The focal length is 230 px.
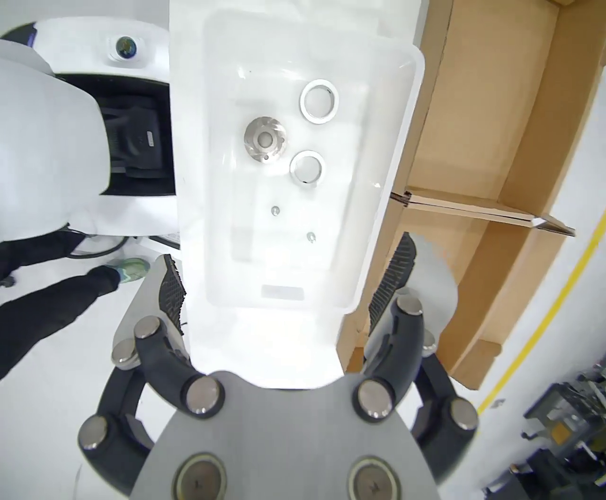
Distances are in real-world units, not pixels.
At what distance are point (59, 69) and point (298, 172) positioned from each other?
66.7cm

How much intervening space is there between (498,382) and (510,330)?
6.143ft

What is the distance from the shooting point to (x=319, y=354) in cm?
45.8

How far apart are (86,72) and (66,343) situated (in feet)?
4.639

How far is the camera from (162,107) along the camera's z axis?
0.610 metres

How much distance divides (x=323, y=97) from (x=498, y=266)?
0.377 m

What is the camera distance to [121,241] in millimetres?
1045

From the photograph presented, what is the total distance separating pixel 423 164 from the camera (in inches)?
12.57

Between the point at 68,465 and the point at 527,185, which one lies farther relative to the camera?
the point at 68,465

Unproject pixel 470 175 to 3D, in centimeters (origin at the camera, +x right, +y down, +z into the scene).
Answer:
(27.5, -10.4, 33.0)

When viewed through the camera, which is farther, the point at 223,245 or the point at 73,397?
the point at 73,397

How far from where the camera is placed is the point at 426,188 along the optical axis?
0.334 metres

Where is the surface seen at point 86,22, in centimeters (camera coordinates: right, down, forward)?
(-47.8, -52.0, 47.6)

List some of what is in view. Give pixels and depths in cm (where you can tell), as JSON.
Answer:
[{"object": "clear tray", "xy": [359, 61]}, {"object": "nut", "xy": [311, 237], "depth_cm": 35.6}]

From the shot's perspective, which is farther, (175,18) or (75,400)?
(75,400)

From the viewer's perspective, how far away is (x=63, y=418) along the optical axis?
1.419 meters

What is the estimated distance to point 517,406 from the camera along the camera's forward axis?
184.5 centimetres

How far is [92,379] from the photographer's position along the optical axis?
1302mm
